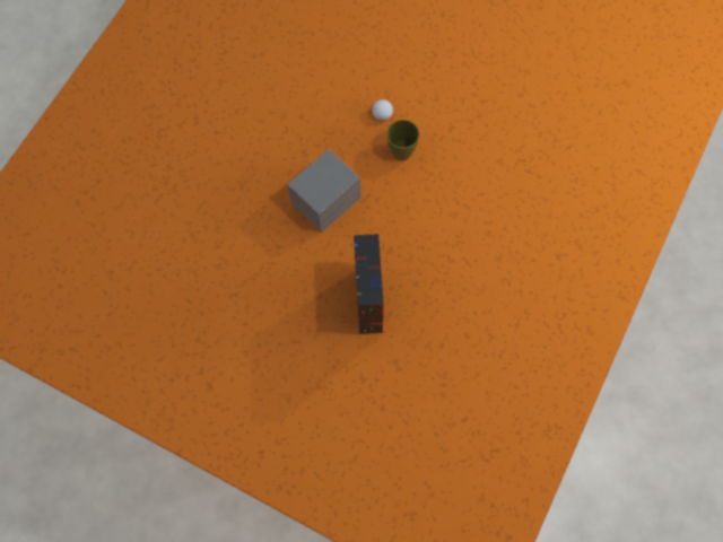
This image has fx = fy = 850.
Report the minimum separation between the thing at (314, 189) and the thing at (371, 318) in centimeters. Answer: approx. 7.3 cm
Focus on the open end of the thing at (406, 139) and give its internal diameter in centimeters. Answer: approx. 4.2 cm
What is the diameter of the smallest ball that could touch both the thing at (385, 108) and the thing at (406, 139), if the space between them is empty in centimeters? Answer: approx. 3.2 cm
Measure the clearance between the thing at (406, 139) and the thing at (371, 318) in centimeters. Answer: approx. 16.1 cm
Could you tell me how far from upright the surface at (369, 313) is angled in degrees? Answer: approx. 0 deg
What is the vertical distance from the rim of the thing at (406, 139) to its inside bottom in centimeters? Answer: approx. 4.6 cm
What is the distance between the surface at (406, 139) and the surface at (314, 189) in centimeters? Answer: approx. 17.2 cm
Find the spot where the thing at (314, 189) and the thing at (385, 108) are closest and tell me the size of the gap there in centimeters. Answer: approx. 10.1 cm
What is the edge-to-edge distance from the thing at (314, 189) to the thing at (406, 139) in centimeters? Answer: approx. 7.0 cm
